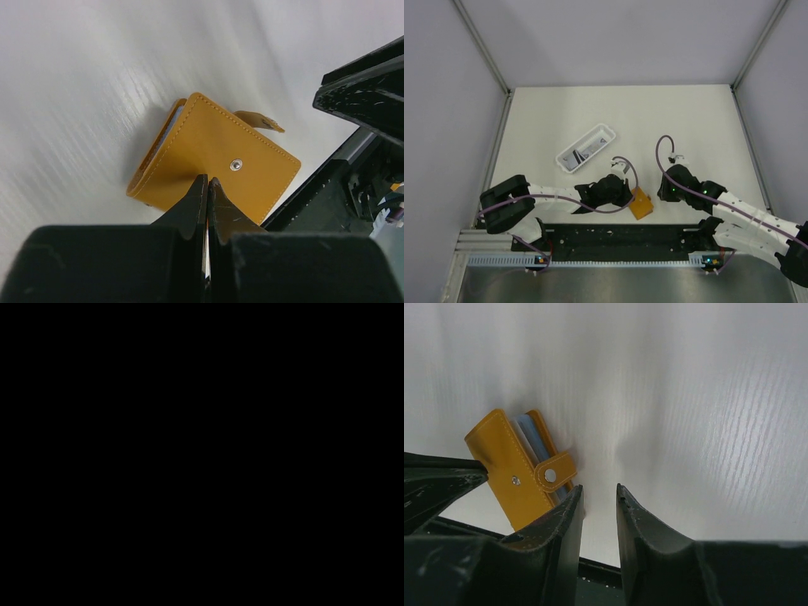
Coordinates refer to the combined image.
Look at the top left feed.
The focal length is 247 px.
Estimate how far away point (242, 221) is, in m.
0.082
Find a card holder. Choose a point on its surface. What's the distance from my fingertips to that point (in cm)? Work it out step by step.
Where the fingertips would meet: pixel (206, 183), depth ≈ 14.9 cm
Card holder: pixel (208, 148), depth ≈ 15.4 cm
Ahead = object depth - fingertip depth = 15.4 - 14.9 = 0.5 cm
Right of the fingertips ≈ 0.1 cm
Down from the fingertips ≈ -2.1 cm
Distance = sqrt(ahead^2 + right^2 + down^2) = sqrt(0.5^2 + 0.1^2 + (-2.1)^2) = 2.2 cm
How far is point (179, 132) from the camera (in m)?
0.146
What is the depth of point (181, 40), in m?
0.171
